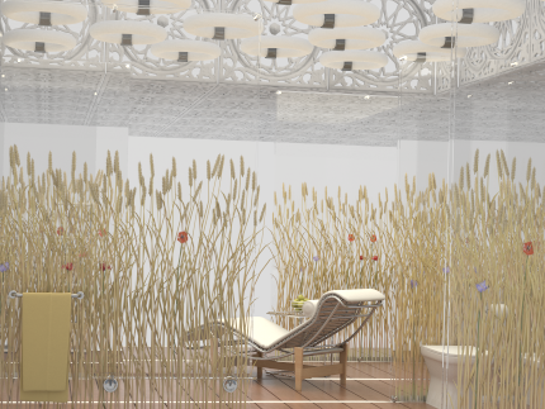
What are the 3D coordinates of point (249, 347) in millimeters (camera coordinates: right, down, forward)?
(-145, 884, 6919)

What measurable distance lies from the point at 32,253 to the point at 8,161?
57 cm

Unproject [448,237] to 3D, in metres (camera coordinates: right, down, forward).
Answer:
(0.93, 0.17, 5.94)

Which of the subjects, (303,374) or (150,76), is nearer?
(150,76)

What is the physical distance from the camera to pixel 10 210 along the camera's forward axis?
665 centimetres

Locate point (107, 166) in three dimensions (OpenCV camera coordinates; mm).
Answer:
(-997, -229, 6763)

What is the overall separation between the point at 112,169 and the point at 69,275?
690 millimetres

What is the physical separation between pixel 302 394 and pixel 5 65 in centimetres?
356

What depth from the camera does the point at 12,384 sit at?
663 cm

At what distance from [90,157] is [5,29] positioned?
0.90 meters

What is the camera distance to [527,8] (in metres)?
5.97

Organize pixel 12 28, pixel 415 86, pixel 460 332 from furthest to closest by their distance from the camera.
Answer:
pixel 415 86 → pixel 12 28 → pixel 460 332

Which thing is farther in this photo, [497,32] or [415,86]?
[415,86]

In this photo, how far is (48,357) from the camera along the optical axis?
21.6 ft

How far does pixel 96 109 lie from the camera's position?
22.2ft

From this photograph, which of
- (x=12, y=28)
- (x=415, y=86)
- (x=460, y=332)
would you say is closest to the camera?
(x=460, y=332)

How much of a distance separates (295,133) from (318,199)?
2.21 feet

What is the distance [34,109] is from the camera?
6.68 meters

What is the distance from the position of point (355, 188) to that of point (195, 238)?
169 inches

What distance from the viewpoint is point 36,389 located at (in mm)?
6578

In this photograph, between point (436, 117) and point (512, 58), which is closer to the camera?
point (512, 58)

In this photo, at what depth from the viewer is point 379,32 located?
401 inches

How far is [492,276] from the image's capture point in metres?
5.91
